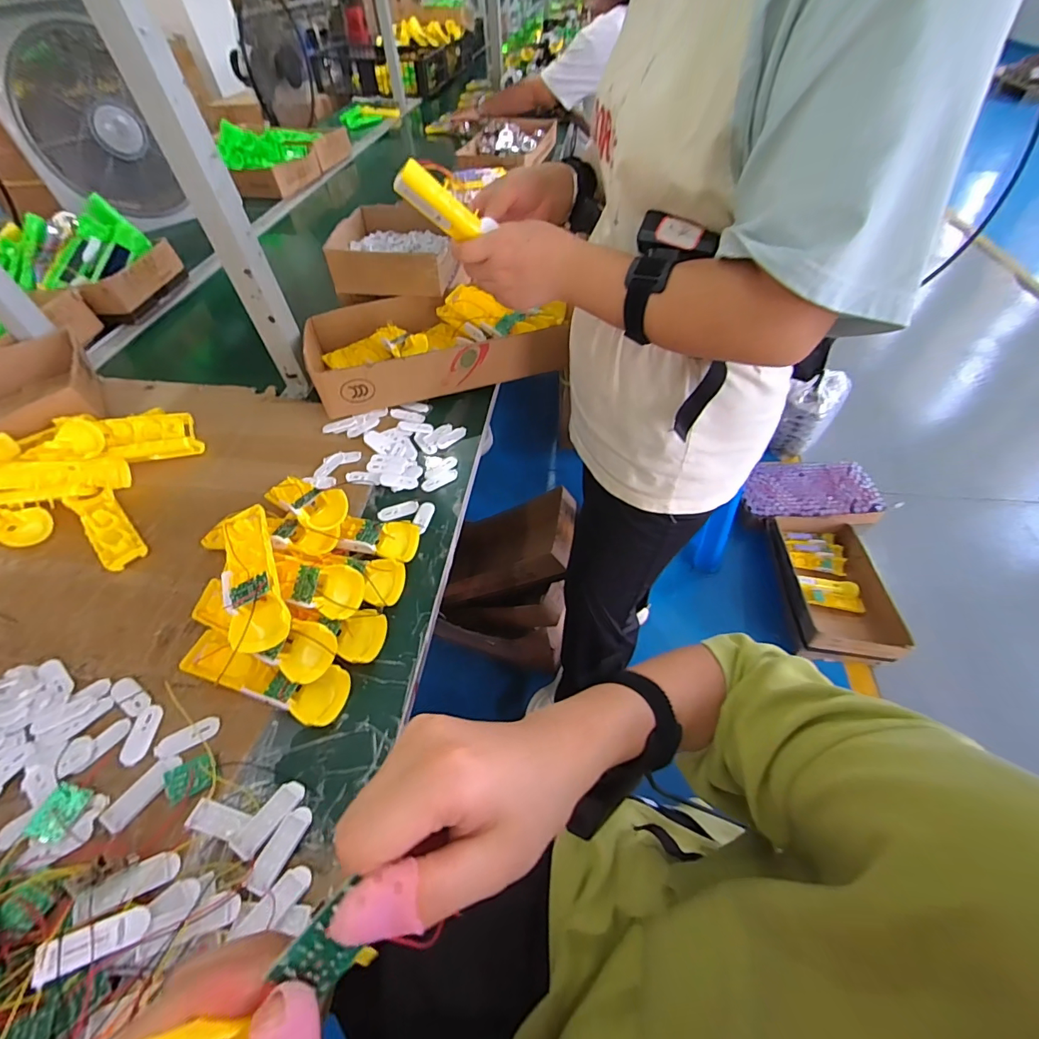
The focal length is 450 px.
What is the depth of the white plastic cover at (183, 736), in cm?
40.5
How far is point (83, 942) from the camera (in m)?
0.291
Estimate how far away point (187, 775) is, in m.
0.375
